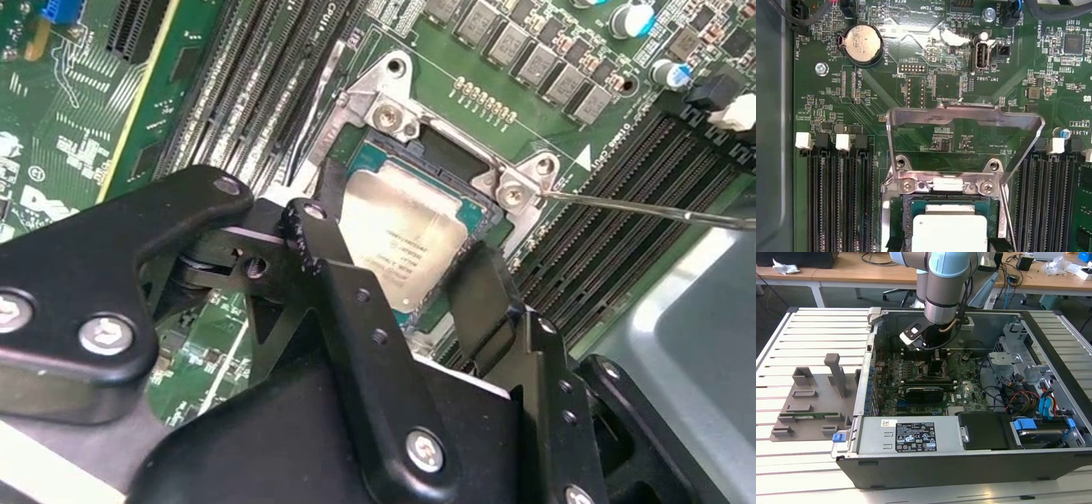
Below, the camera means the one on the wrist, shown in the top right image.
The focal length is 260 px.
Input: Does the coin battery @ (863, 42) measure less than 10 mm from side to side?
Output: no
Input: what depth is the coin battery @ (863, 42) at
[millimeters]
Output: 145 mm
